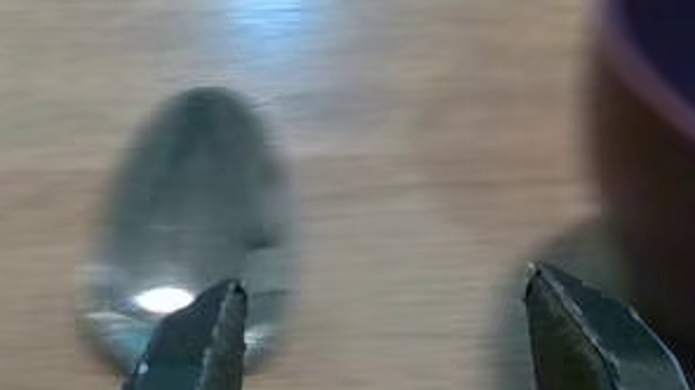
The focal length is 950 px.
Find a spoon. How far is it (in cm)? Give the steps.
Pixel: (189, 229)
Edge pixels: (95, 230), (289, 230)
Apparent size = 289 - 95 = 194 px
Actual size ≈ 3.8 cm
Depth = focal length × actual size / apparent size = 950 × 3.8 / 194 = 18.6 cm
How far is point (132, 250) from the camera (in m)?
0.183
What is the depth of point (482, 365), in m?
0.186
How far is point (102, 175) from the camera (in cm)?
21.9
